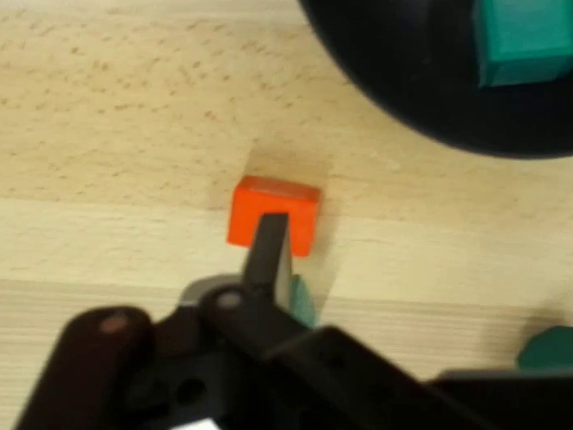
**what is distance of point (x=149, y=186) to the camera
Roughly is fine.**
Somewhere near 0.29 m.

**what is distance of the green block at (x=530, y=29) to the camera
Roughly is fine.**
Somewhere near 0.21 m.

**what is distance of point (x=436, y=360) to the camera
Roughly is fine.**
Somewhere near 0.31 m.

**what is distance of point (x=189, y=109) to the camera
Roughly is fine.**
Somewhere near 0.27 m.

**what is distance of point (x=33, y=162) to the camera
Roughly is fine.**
Somewhere near 0.29 m.

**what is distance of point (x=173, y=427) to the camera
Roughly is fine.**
Somewhere near 0.12 m.

